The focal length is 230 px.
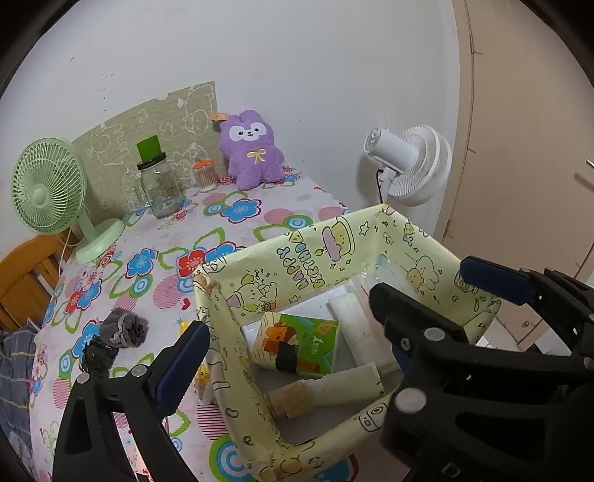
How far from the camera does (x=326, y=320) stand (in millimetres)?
196

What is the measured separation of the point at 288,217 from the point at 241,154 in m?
0.21

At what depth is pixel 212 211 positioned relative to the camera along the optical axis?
1.431ft

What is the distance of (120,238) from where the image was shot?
16.30 inches

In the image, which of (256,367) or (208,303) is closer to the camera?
(208,303)

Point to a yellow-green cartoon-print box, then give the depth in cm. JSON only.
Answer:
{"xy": [308, 259], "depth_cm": 20.6}

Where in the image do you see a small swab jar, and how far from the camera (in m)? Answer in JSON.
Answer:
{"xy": [204, 174], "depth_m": 0.493}

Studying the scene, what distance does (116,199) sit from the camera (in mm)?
472

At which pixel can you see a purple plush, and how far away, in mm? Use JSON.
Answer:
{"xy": [251, 150], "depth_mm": 466}

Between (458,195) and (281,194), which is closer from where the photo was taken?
(281,194)

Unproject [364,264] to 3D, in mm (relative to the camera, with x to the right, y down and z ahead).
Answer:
(71, 6, 244)

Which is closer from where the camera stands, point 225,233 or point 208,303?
point 208,303

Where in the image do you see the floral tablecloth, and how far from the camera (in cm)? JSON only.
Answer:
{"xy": [230, 222], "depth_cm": 39.9}

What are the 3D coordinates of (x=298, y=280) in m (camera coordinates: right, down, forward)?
(-0.001, 0.020, 0.213)

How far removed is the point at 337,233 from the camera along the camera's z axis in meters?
0.20

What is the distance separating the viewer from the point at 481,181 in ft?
2.48

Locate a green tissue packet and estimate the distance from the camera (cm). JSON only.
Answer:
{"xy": [297, 343], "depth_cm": 18.2}

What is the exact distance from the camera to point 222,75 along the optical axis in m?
0.42

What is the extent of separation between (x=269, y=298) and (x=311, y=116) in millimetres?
600

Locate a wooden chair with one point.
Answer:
(22, 281)

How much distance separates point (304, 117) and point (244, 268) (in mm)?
587

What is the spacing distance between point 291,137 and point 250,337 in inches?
23.24

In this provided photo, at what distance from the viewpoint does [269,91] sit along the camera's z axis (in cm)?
49.5
